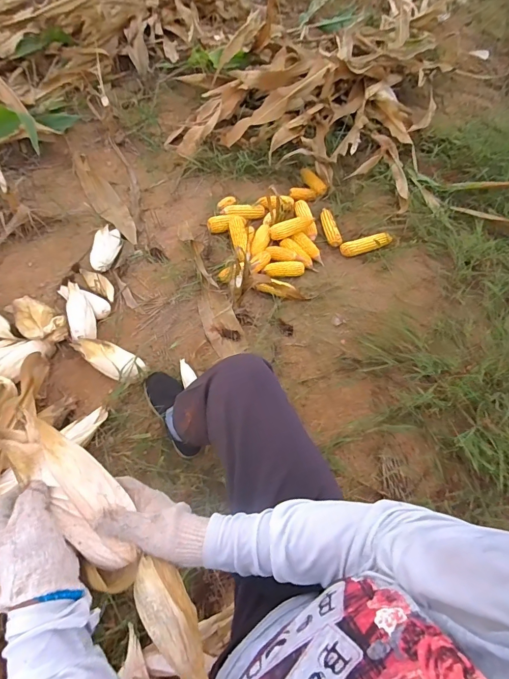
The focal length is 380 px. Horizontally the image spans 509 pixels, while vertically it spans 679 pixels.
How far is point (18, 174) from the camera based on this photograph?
55.13 inches

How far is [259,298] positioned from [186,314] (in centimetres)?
24.6

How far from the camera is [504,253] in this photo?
1359 mm

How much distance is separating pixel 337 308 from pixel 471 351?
0.422 meters

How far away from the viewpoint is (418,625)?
24.7 cm

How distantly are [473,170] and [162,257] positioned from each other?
52.20 inches

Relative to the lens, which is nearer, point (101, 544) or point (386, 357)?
point (101, 544)

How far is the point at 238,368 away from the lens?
577 mm

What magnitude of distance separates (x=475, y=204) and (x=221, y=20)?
1707mm

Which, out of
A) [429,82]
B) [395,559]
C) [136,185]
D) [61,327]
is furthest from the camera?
[429,82]

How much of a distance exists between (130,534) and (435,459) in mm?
783

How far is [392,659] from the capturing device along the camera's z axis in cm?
24.4

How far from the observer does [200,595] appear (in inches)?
30.71

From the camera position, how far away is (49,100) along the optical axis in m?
1.551

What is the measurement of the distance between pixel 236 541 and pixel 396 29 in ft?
8.226

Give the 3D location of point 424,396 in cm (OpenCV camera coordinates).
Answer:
(46.2, 15.6, 100.8)

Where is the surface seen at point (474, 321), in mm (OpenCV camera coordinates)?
(685, -53, 1159)

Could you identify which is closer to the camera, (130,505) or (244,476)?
(130,505)

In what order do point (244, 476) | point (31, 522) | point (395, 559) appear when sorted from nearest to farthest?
point (395, 559), point (31, 522), point (244, 476)

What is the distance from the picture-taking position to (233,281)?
1.099 meters

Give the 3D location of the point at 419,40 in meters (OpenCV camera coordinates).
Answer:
(0.968, -1.741, 2.223)

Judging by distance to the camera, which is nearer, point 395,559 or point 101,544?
point 395,559

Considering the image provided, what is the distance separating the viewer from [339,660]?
0.265 m
